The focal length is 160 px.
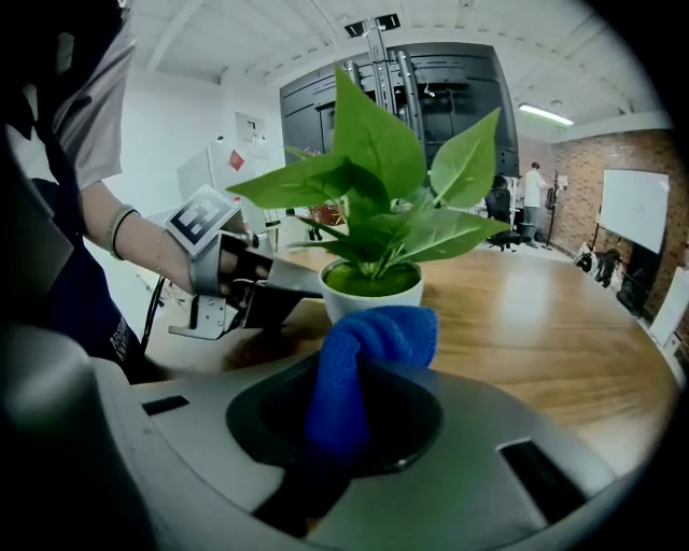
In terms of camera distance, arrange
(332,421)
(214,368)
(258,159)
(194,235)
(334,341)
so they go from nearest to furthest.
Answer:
(332,421) → (334,341) → (194,235) → (214,368) → (258,159)

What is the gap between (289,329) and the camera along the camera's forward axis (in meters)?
0.206

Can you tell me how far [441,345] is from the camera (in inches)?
5.93

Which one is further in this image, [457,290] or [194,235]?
[457,290]

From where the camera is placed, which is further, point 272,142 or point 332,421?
point 272,142

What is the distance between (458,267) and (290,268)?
33.6cm

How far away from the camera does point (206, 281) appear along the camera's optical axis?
0.401 ft

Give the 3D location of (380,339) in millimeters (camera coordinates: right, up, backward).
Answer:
(24, -41, -98)

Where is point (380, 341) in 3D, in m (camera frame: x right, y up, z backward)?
(0.024, -0.042, -0.098)

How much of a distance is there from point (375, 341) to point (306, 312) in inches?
6.28

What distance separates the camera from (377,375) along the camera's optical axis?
73 mm

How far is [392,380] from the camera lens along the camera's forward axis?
2.58 inches

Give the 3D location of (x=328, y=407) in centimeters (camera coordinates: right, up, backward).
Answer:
(-0.7, -6.8, -7.0)

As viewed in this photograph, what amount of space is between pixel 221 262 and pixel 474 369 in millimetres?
263

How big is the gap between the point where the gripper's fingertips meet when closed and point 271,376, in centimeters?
4.9

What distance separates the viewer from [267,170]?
5.918ft

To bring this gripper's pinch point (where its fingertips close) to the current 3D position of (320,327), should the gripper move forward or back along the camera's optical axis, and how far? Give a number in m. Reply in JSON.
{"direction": "forward", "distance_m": 0.097}

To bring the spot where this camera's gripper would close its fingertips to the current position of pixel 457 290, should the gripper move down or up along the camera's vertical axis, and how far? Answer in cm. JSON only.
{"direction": "up", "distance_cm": 2.8}

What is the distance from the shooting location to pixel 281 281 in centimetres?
15.4

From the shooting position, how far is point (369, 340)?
0.316ft

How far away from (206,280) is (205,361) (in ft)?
0.409

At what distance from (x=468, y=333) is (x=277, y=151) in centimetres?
273.2

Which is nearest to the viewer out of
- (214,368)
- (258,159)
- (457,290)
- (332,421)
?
(332,421)

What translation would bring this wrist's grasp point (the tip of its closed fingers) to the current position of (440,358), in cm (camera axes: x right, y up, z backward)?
(10.4, -3.0, -3.0)

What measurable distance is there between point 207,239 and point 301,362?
13.3 centimetres

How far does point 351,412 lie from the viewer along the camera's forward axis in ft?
0.227

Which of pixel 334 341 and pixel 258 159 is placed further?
pixel 258 159
